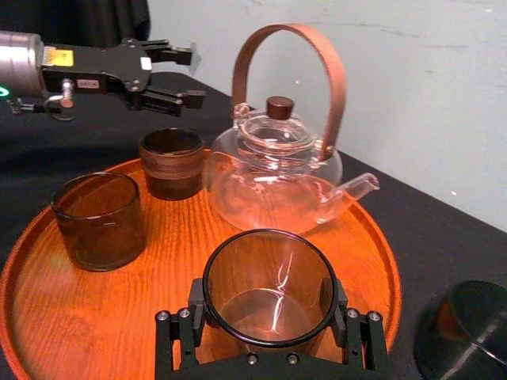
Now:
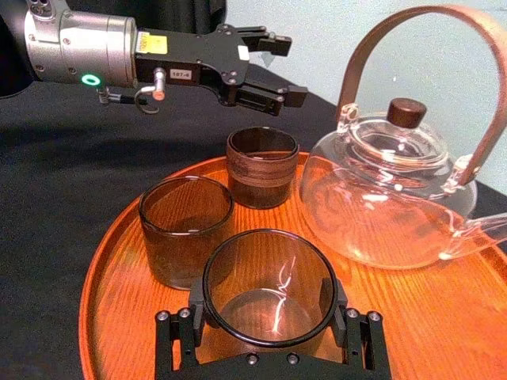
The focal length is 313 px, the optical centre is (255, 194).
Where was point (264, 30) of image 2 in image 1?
[167, 43]
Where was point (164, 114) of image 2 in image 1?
[85, 122]
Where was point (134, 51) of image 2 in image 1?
[40, 64]
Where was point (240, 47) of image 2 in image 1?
[143, 59]
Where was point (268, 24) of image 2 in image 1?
[189, 35]
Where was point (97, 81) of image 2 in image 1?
[5, 93]
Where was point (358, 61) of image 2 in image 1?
[242, 68]
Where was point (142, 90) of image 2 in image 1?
[50, 99]
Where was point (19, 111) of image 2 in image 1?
out of view
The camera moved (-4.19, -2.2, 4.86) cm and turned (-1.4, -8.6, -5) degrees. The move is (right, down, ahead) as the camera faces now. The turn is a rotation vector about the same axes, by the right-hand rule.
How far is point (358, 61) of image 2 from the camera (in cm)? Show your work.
Match in image 1: (242, 68)
Lens distortion: small
Corrected for the turn = (242, 68) rotated by (1.4, 8.6, 5) degrees = (301, 59)
Parallax in x = 301 - 358 = -57 px
Pixels from centre = 301 - 255 = 46 px
Depth = (focal length * move right - pixels from centre * move ahead) / parallax = (313 * (-4.19) - 46 * 4.86) / (-57) = (-1311.47 - 223.56) / (-57) = -1535.03 / (-57) = 26.9 cm
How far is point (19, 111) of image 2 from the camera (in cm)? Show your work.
Match in image 1: out of view, so can't triangulate
Depth: about 47.9 cm
